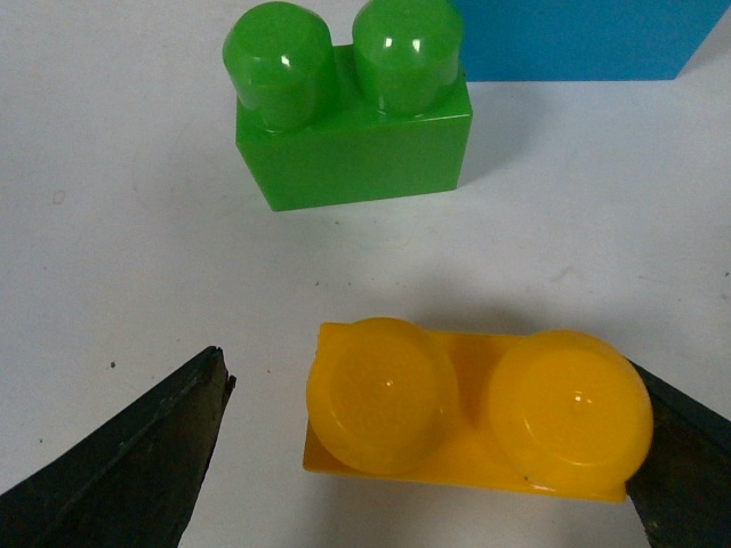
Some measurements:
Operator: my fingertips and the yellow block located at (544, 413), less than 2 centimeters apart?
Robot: no
